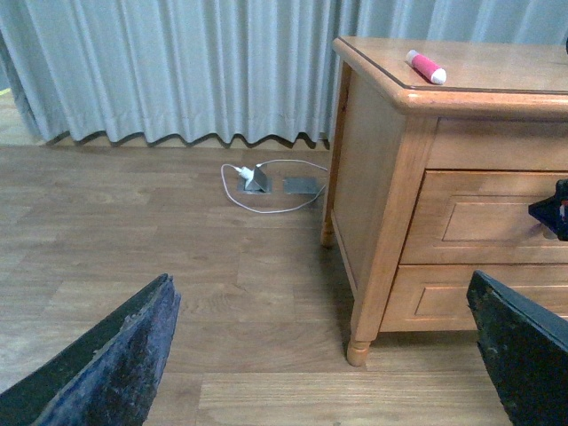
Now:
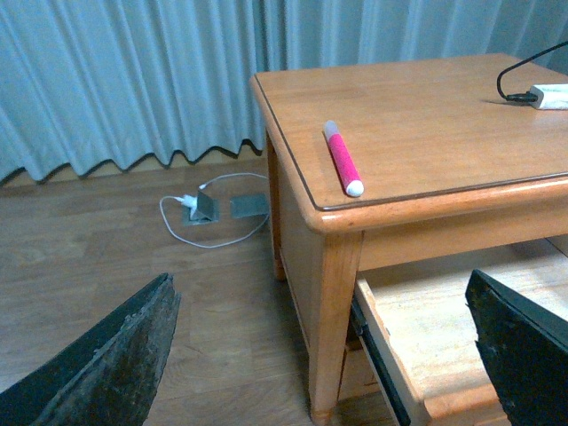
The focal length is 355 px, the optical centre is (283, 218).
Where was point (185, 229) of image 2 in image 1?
[239, 195]
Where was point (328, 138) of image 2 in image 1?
[411, 59]
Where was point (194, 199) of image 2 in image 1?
[251, 171]
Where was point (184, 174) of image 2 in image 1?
[241, 154]
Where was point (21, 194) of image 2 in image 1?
[98, 152]
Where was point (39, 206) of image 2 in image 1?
[112, 162]
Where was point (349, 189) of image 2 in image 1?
[433, 77]
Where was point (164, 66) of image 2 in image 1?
[242, 52]
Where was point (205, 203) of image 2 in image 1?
[261, 177]
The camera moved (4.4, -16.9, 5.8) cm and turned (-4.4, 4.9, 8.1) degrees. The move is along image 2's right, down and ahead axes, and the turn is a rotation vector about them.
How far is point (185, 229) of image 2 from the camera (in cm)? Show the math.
Same point in image 1: (239, 195)
Lens distortion: small
Corrected for the turn = (239, 195) rotated by (4.4, -4.9, -8.1) degrees = (203, 176)
Disparity in y = 176 - 229 = -53 px
Pixels from centre = 176 - 218 = -42 px
Depth = (focal length * move down - pixels from centre * move ahead) / disparity = (355 * (-16.9) - (-42) * 5.8) / (-53) = (-5999.5 - (-243.6)) / (-53) = -5755.9 / (-53) = 108.6 cm
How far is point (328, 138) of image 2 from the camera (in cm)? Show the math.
Same point in image 1: (411, 59)
Lens distortion: small
Corrected for the turn = (411, 59) rotated by (4.4, -4.9, -8.1) degrees = (356, 15)
Disparity in y = 15 - 138 = -123 px
Pixels from centre = 15 - 218 = -203 px
Depth = (focal length * move down - pixels from centre * move ahead) / disparity = (355 * (-16.9) - (-203) * 5.8) / (-123) = (-5999.5 - (-1177.4)) / (-123) = -4822.1 / (-123) = 39.2 cm
